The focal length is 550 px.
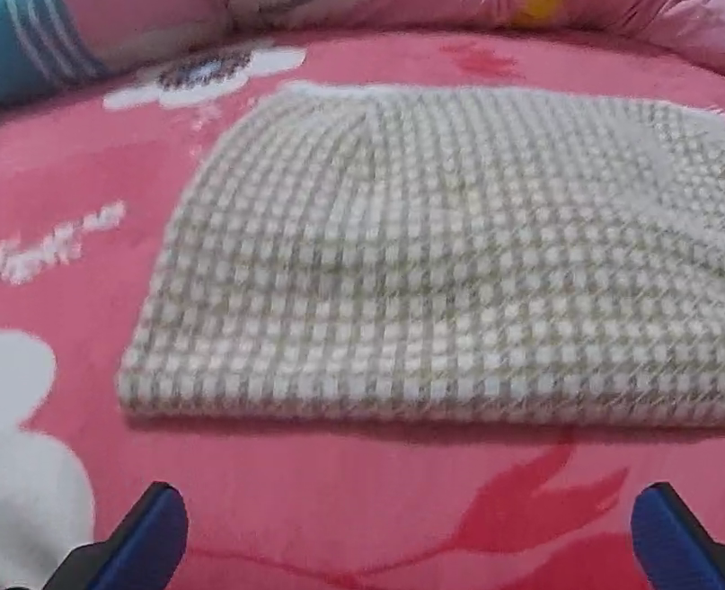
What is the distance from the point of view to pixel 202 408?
0.271 meters

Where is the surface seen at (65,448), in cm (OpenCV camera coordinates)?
(-16.6, 8.1, 26.7)

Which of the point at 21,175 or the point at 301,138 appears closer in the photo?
the point at 301,138

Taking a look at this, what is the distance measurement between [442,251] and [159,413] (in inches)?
6.92

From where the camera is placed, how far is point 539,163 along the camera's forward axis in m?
0.338

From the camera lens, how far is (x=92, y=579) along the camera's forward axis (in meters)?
0.078

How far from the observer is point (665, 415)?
0.811ft

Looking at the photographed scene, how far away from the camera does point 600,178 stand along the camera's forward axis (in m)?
0.326

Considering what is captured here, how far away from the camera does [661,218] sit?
300 mm

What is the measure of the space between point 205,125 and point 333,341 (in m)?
0.366

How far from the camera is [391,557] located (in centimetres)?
22.4

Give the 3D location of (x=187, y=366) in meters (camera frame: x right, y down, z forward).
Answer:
(-0.093, 0.037, 0.283)

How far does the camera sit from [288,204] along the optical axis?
1.128 feet

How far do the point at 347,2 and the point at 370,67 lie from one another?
17.7 cm

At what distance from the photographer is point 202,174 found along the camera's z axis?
0.351 m

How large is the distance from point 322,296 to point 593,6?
748mm

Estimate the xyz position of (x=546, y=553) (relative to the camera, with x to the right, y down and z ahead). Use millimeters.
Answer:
(81, 114, 217)

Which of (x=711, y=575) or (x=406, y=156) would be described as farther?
(x=406, y=156)

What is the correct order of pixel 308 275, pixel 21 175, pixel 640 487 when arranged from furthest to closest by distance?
pixel 21 175 → pixel 308 275 → pixel 640 487

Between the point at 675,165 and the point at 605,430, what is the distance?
22.3 cm

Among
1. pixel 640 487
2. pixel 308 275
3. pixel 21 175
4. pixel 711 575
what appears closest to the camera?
pixel 711 575

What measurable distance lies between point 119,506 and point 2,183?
44.8 cm

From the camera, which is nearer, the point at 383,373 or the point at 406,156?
the point at 383,373
